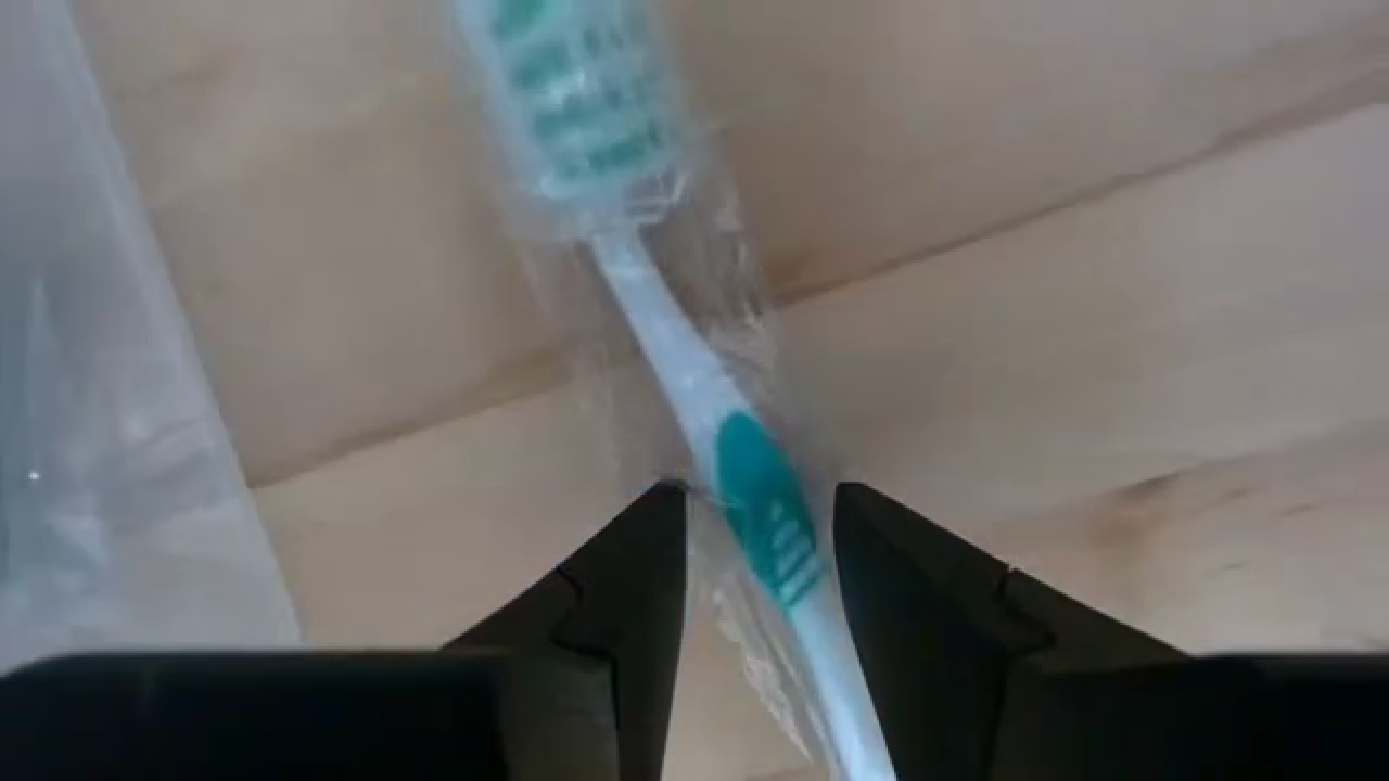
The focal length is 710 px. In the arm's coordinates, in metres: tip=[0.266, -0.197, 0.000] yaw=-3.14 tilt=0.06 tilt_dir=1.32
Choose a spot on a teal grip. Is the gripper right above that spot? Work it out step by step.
Teal grip: at (765, 500)
Where the gripper would land: (762, 498)
Offset right in the image ~ 0.000 m
Offset up in the image ~ 0.000 m
Image right, in the arm's axes = (cos(yaw), sin(yaw)) = (cos(-3.14), sin(-3.14)) = (-1.000, -0.002)
Image up, in the arm's axes = (-sin(yaw), cos(yaw)) = (0.002, -1.000)
Move = offset right * image right + offset up * image up = 0.000 * (-1.000, -0.002) + 0.000 * (0.002, -1.000) = (0.000, 0.000) m
Goal = tip + move = (0.266, -0.197) + (0.000, 0.000) = (0.266, -0.197) m
Length of the move = sqrt(0.000**2 + 0.000**2) = 0.000 m
Lined up (within 0.02 m)? 0.000 < 0.02, so yes
